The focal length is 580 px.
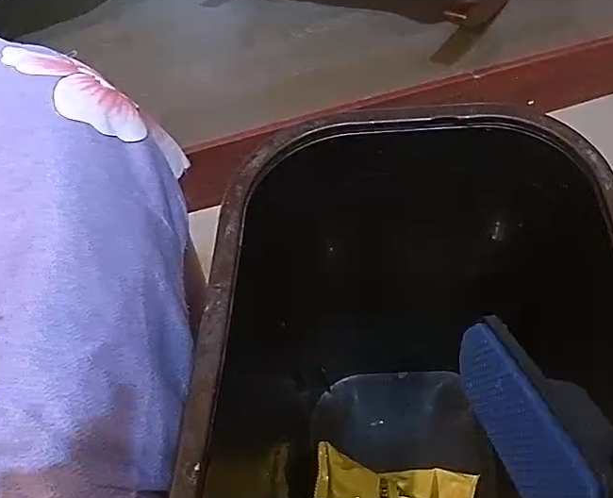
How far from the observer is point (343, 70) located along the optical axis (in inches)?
43.52

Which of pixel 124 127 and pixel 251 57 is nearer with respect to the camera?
pixel 124 127

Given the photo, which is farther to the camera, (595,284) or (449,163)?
(449,163)

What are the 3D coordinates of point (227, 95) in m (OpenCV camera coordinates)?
(-0.154, -0.303, 1.116)

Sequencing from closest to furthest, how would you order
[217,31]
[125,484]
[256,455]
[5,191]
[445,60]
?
1. [125,484]
2. [5,191]
3. [256,455]
4. [445,60]
5. [217,31]

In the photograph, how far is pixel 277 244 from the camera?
1.138 feet

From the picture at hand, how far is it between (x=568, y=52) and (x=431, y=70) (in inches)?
11.85

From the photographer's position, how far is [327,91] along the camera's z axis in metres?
1.077

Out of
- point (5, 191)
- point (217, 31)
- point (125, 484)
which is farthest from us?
point (217, 31)

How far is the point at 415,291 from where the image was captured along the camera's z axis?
1.401 ft

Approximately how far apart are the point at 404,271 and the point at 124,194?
0.203 m

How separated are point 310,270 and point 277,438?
0.115 m

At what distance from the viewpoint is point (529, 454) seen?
8.7 cm

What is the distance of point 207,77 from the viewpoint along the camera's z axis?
1.163 m

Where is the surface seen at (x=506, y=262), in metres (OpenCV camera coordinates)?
(0.138, 0.012, 0.384)

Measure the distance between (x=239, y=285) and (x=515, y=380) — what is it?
205 mm

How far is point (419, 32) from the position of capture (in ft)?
3.751

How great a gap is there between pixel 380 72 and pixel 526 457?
1074 millimetres

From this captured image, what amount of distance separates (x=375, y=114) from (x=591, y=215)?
0.138m

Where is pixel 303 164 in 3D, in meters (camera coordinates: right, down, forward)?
(-0.002, -0.049, 0.334)

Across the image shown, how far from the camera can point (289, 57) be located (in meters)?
1.156

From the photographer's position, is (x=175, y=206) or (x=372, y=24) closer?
(x=175, y=206)

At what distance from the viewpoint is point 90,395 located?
215 mm
